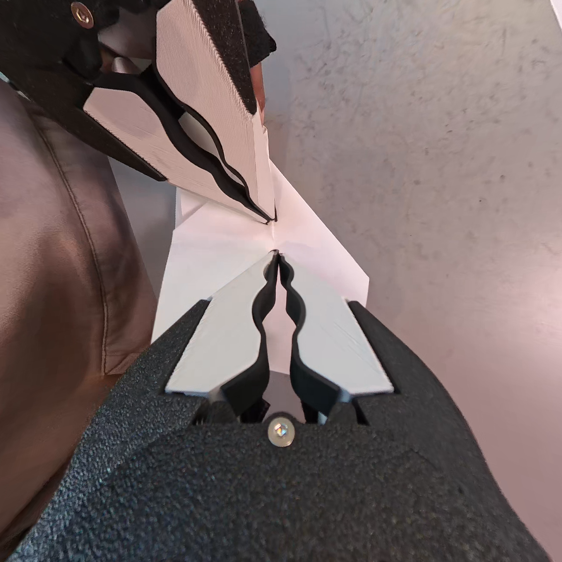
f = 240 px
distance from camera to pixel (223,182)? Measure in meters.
0.135 m.

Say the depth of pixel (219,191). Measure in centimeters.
13.3 cm.

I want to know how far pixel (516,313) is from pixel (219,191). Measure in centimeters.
18.9 cm.

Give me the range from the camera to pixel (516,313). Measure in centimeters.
14.1 cm.

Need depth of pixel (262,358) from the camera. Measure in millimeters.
73 mm.

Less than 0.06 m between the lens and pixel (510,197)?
No.

